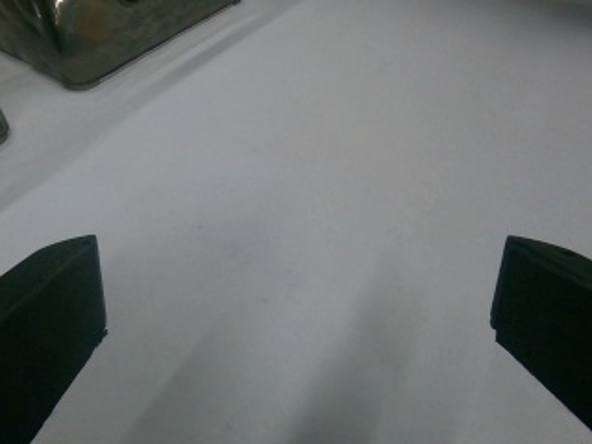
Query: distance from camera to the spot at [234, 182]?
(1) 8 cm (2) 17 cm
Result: 2
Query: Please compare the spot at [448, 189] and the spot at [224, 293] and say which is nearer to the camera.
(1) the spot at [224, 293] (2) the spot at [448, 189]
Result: 1
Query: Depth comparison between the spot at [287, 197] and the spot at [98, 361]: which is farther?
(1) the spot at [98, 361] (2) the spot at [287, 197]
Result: 2
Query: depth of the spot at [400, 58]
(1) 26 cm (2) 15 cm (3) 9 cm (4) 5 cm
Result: 1
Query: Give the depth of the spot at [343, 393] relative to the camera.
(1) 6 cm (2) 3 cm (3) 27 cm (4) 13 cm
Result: 4
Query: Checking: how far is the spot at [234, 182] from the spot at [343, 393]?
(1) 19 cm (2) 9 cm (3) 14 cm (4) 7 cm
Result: 2
